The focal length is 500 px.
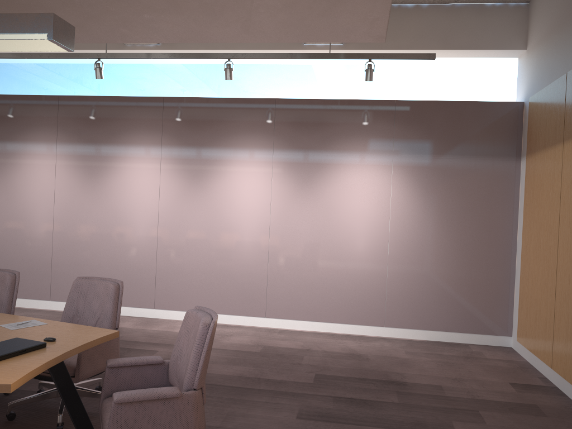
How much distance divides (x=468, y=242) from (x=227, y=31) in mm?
3914

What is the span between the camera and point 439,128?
6.26 metres

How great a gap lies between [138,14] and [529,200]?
4.60 m

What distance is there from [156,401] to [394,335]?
173 inches

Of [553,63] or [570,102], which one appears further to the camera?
[553,63]

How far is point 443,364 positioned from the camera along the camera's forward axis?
5.29m

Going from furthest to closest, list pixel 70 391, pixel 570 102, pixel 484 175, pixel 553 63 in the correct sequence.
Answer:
pixel 484 175
pixel 553 63
pixel 570 102
pixel 70 391

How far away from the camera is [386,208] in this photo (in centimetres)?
635

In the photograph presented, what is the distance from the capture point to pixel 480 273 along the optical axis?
6.19 metres

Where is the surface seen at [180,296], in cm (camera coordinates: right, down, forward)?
(-144, 112, 675)

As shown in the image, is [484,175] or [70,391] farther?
[484,175]

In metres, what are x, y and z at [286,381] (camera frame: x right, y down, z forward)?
(0.01, 1.53, 4.54)

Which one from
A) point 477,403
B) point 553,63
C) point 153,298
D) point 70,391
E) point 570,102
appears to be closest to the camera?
point 70,391

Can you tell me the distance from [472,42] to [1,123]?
6.56 m

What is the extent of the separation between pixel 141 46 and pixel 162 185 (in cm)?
195

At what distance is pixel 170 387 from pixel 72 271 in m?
5.03

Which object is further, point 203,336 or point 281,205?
point 281,205

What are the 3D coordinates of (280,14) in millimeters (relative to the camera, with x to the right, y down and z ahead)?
(-46, -1563, 3877)

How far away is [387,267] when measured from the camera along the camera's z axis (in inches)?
250

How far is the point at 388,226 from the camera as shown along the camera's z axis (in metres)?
6.35

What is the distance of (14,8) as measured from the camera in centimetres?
399

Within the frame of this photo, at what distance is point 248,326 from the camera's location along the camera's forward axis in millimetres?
6586

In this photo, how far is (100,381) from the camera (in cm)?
404
